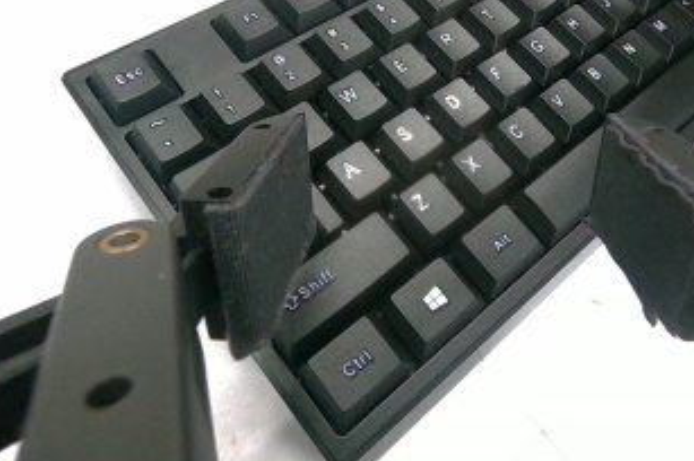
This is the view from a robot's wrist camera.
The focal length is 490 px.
| the Ctrl key at x=351, y=373 aperture needed | 2.0cm |
| closer to viewer the keyboard at x=455, y=41 vs the Ctrl key at x=351, y=373 | the Ctrl key |
| the Ctrl key at x=351, y=373 distance from the keyboard at x=455, y=41 | 10.2cm |
